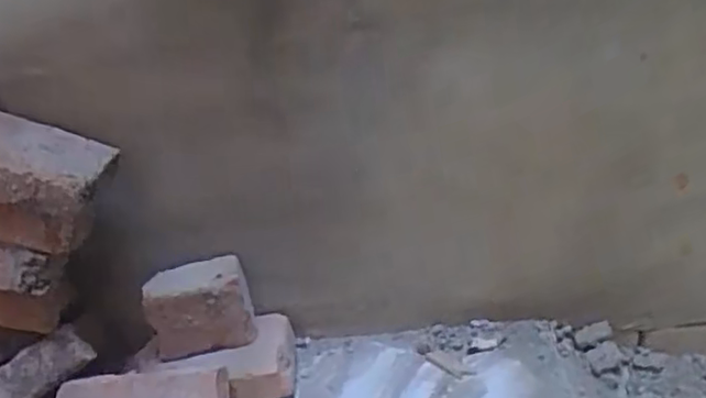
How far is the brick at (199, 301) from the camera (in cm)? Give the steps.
Endpoints: (145, 317), (249, 293)
Actual size ~ 11.9 cm
Size in pixels = sqrt((249 - 145)**2 + (317 - 293)**2) = 107 px
Focal length ~ 670 px
Distance = focal length * actual size / size in pixels = 670 * 11.9 / 107 = 74.5 cm
